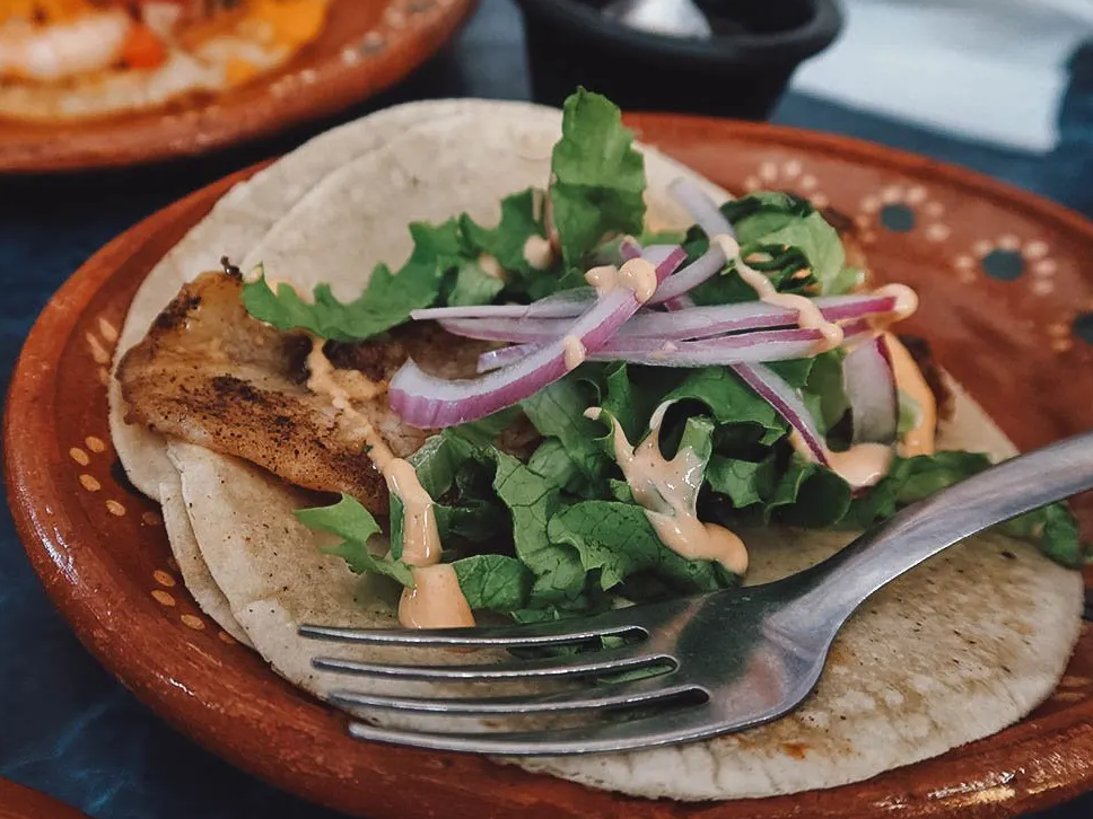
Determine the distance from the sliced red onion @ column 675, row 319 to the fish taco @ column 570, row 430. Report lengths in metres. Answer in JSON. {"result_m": 0.021}
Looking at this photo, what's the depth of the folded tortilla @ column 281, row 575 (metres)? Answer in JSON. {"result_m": 0.164}
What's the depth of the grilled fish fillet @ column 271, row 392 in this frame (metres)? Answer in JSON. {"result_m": 0.181}
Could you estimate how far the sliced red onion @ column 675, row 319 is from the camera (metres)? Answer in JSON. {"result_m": 0.176}
